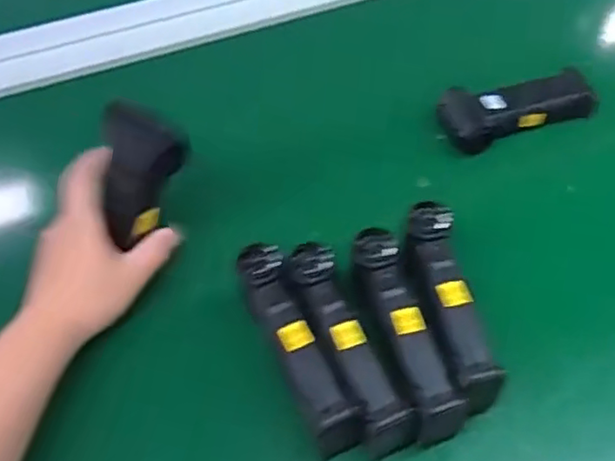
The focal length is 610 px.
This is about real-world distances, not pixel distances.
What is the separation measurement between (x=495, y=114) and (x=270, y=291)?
300 mm

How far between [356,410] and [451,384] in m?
0.07

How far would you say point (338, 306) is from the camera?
0.44 m

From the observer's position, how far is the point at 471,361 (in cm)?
40.4

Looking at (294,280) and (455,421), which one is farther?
(294,280)

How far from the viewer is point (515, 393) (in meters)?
0.60

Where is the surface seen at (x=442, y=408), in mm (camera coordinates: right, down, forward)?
(89, 117, 390)

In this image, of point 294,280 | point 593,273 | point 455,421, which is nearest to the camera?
point 455,421

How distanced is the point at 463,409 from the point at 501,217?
0.24m

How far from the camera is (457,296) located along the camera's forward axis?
437mm

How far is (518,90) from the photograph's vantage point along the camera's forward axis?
0.59 metres

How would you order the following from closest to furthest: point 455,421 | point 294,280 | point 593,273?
point 455,421, point 294,280, point 593,273

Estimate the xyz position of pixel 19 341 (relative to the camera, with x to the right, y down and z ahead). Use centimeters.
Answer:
(-19.5, 7.7, 43.5)

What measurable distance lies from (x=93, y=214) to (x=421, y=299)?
26.3 cm

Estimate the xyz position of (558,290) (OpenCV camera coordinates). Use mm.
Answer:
(246, 60, 577)

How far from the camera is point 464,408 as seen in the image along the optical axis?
398 millimetres

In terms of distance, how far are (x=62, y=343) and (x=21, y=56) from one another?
41.8 cm

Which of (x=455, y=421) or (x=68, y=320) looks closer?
(x=455, y=421)

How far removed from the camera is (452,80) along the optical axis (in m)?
1.19

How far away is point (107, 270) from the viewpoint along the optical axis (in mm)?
489

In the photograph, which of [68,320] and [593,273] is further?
[593,273]

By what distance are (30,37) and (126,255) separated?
0.36 m

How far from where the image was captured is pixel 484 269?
1.932 ft
